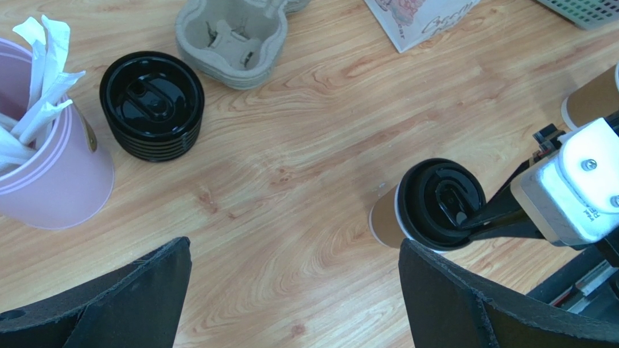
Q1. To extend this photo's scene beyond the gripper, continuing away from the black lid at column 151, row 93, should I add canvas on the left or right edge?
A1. right

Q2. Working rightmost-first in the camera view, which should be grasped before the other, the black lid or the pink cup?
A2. the black lid

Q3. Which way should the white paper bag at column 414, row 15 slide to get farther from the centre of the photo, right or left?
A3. right

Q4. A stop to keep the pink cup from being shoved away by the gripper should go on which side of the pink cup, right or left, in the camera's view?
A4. left

